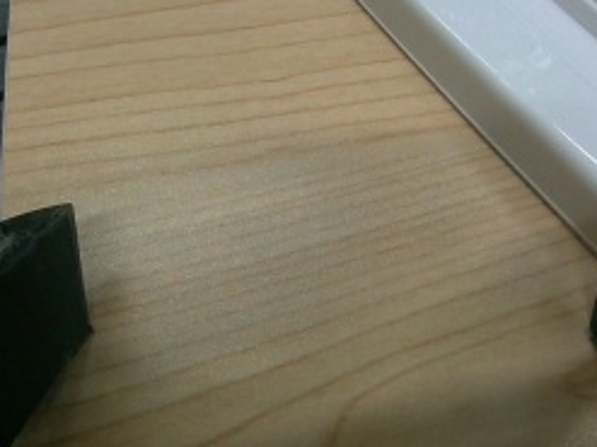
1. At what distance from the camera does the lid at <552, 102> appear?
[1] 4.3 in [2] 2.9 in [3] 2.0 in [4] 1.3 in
1
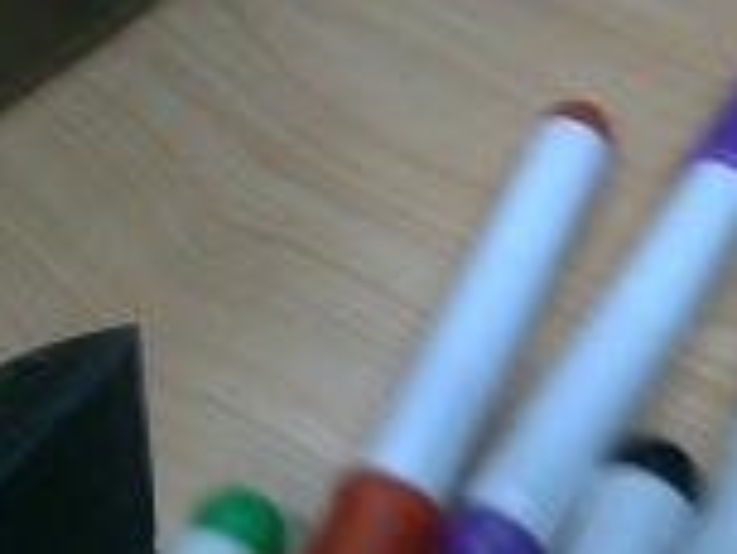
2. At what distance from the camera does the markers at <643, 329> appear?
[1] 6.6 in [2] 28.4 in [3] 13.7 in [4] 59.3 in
1
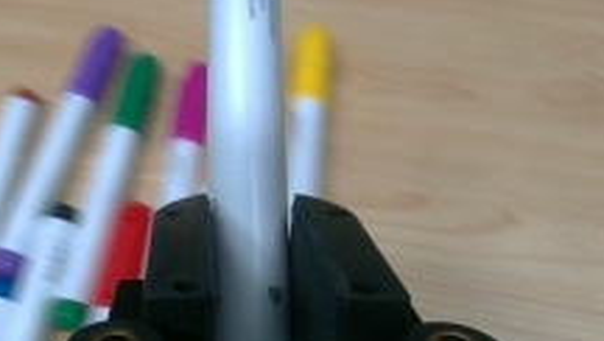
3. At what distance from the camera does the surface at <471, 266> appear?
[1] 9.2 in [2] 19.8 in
1
